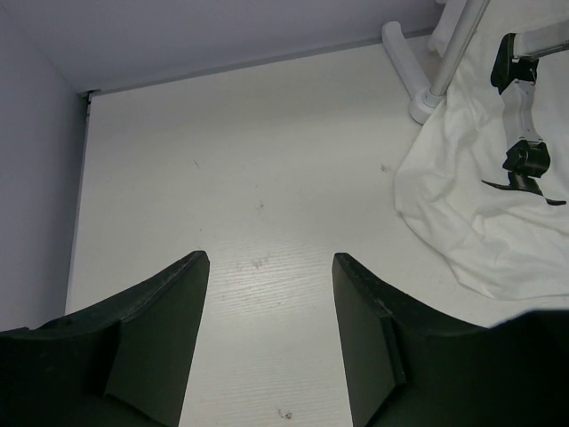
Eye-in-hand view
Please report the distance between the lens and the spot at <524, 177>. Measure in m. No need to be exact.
Relative to the camera, the spot at <524, 177> sits at a depth of 0.49m.
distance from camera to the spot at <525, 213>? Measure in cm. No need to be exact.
The estimated depth of the spot at <525, 213> from the camera is 47cm.
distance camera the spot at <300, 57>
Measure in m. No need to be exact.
Looking through the camera, the spot at <300, 57> is about 0.63m away.
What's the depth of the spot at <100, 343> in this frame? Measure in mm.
The distance between the lens and the spot at <100, 343> is 65mm.
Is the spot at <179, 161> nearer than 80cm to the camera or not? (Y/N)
Y
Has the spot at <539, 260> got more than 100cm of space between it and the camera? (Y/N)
N
